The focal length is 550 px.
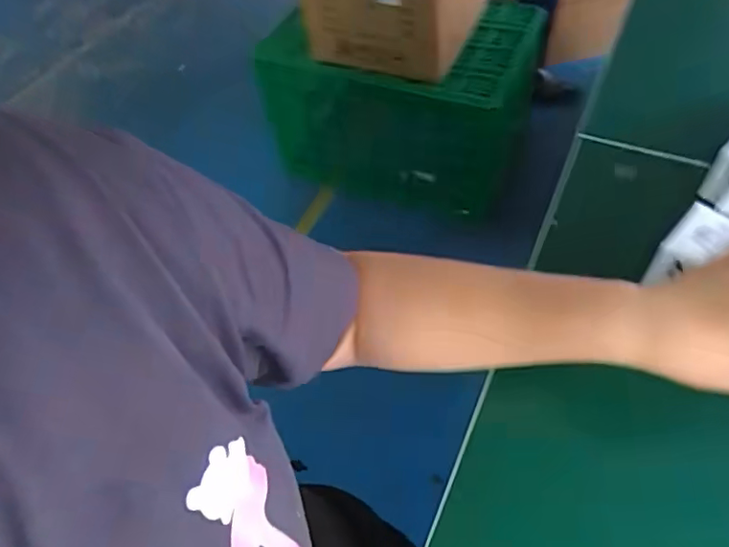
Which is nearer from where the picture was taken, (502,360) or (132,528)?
(132,528)

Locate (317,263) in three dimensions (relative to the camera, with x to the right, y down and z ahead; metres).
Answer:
(-0.030, -0.007, 0.371)

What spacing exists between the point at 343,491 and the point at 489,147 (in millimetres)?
1029

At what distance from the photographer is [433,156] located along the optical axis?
1451 millimetres

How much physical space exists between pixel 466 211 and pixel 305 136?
51.8cm

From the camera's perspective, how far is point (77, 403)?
7.56 inches

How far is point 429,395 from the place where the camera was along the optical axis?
532mm

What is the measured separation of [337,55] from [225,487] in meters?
1.267

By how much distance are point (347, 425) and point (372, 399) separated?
0.134 ft

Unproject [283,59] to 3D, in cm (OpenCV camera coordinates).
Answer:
(-21.0, -56.7, 145.0)

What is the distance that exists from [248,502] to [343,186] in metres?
1.456

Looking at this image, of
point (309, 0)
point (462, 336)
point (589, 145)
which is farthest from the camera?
point (309, 0)

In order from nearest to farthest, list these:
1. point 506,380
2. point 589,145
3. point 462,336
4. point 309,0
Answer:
1. point 462,336
2. point 506,380
3. point 589,145
4. point 309,0

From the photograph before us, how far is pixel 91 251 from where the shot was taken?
20.5 centimetres

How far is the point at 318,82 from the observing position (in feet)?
4.700

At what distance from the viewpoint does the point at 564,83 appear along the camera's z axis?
1.715 meters

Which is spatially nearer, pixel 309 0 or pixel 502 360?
pixel 502 360

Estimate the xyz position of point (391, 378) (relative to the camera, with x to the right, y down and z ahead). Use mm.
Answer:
(28, 103, 538)

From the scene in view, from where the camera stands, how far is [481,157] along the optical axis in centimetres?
139.9

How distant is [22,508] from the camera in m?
0.176

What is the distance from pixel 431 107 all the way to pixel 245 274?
1.134 m

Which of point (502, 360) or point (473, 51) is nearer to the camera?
point (502, 360)

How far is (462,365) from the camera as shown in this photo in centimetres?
40.1
